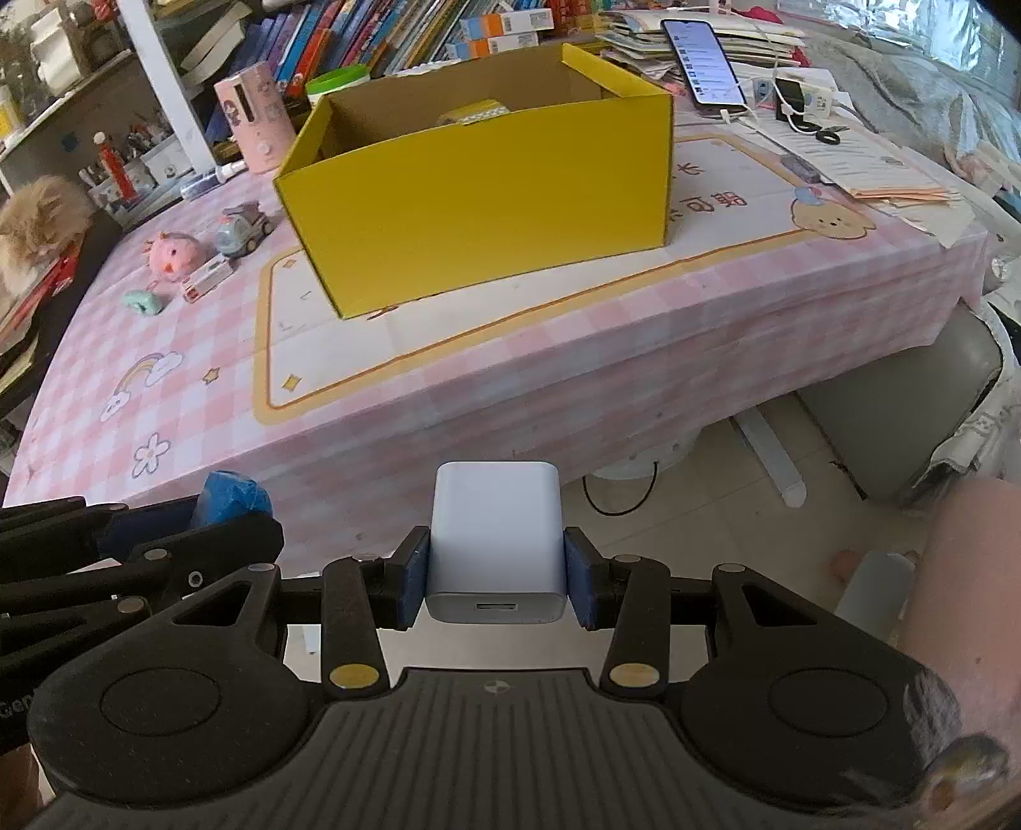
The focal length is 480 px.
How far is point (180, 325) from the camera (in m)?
0.39
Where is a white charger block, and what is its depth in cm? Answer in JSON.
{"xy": [494, 540], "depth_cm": 13.1}
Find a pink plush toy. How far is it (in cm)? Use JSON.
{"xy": [171, 253], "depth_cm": 40.3}
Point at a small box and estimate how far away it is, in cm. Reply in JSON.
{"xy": [208, 279], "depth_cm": 40.2}
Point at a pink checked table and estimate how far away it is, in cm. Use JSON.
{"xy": [191, 396], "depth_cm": 32.2}
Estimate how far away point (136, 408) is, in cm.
33.0
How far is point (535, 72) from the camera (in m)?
0.38
